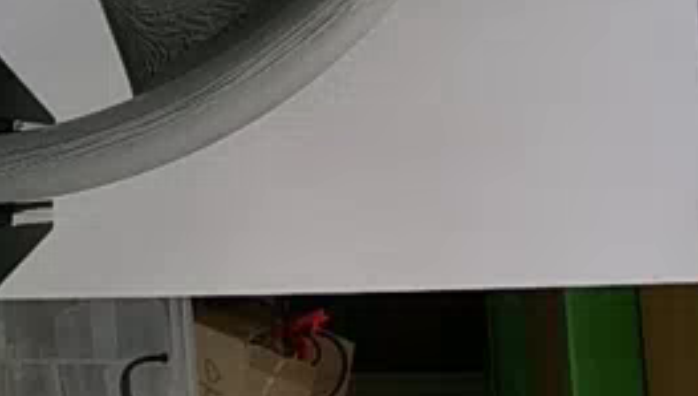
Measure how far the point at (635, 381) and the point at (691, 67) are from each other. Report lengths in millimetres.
About 276 millimetres.

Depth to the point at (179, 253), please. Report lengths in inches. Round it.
About 17 inches.

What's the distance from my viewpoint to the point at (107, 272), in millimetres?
About 438 millimetres.

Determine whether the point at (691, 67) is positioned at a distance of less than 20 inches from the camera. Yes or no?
Yes.

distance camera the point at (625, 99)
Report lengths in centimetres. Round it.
About 40 centimetres.

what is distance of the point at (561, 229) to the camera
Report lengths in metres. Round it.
About 0.40 metres.

